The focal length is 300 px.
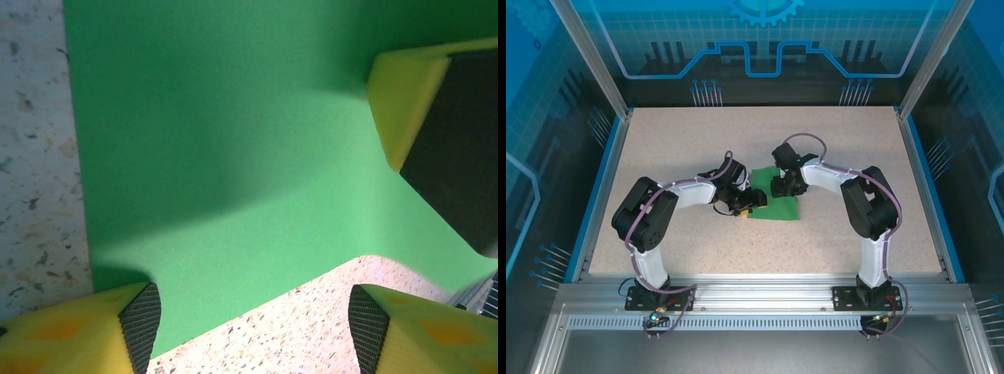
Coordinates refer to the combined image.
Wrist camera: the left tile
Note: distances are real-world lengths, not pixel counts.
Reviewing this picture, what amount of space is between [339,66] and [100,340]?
0.360ft

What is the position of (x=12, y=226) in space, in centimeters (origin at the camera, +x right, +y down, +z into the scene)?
(-5.1, 0.9, 6.5)

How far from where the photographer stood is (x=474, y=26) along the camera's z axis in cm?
13.3

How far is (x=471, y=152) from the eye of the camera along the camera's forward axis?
0.08 meters

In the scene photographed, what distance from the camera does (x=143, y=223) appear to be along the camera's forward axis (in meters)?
0.08

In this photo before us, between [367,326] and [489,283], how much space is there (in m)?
0.66

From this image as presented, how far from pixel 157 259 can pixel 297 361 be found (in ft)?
0.41

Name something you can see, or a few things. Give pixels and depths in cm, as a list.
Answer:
- speckled table (31, 156): 6.3 cm
- paper (233, 156): 9.5 cm

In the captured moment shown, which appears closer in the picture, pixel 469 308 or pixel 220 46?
pixel 220 46

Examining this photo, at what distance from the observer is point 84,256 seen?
77 millimetres

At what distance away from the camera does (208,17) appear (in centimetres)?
7.5

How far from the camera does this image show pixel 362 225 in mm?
165

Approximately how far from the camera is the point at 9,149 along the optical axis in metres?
0.06

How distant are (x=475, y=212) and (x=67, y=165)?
10.5cm

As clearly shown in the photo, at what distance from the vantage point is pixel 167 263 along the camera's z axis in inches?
3.67

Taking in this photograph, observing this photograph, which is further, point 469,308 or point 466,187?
point 469,308

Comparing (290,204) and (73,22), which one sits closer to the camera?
(73,22)

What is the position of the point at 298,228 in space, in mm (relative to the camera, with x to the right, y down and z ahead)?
(21, 18, 129)
